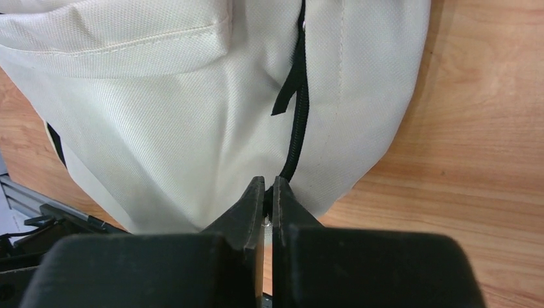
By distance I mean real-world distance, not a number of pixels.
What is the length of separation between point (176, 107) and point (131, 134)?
3.1 centimetres

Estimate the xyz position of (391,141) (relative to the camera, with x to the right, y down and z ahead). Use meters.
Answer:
(0.062, -0.006, 0.143)

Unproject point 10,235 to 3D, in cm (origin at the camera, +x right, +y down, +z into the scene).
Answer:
(-33.4, 10.3, 34.7)

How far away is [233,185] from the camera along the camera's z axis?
182 millimetres

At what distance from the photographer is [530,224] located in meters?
0.12

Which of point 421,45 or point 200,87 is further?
point 200,87

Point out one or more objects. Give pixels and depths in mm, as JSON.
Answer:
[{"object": "black zipper", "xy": [296, 122], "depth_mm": 145}]

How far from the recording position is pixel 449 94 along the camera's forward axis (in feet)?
0.41

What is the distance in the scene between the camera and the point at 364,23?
113 millimetres

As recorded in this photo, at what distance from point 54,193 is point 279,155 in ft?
1.43

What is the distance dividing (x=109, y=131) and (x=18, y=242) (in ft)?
1.08

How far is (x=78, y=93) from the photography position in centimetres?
14.5

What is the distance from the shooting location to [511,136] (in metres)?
0.12

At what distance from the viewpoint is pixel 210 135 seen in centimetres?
15.8

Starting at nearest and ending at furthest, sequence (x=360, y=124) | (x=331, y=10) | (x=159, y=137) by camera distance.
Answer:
(x=331, y=10), (x=360, y=124), (x=159, y=137)

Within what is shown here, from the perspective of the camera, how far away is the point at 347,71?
0.406ft

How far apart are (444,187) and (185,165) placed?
14.1 centimetres
